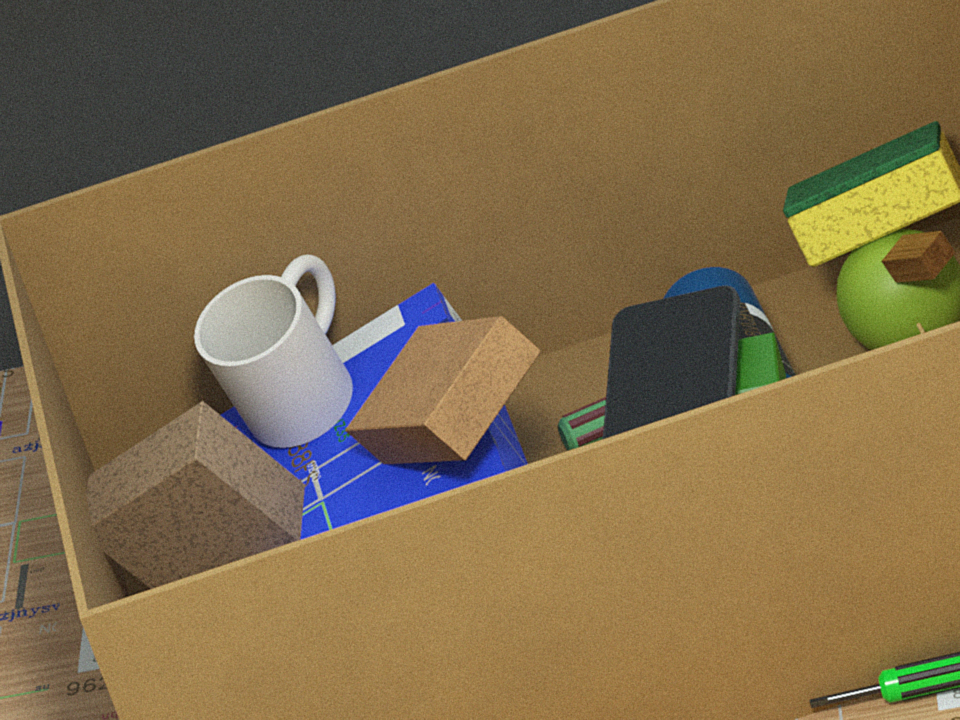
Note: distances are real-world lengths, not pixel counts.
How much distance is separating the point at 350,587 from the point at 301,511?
0.829ft

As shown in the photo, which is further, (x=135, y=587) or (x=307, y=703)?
(x=135, y=587)

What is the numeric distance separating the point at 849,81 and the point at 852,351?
0.17 metres

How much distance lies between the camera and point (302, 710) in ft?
7.33

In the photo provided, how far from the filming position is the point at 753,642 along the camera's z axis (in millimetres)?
2272

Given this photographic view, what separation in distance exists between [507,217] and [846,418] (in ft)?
1.38

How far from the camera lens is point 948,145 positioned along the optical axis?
2538 mm

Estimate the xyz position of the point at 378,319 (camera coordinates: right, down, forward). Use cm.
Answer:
(-6.1, -2.4, 254.1)

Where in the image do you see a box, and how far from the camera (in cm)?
(443, 391), 234.5 cm

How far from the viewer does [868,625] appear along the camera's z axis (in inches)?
89.87

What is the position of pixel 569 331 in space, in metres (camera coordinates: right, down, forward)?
(0.056, -0.018, 2.621)

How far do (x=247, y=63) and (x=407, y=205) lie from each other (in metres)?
0.44

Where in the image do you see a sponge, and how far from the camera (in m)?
(873, 194), 2.495 m

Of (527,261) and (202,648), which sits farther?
(527,261)

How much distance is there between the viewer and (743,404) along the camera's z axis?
85.97 inches

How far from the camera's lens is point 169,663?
2.20 m

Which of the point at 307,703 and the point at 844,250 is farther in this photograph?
the point at 844,250

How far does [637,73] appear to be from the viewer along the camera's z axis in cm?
252.8

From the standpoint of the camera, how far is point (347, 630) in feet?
7.25
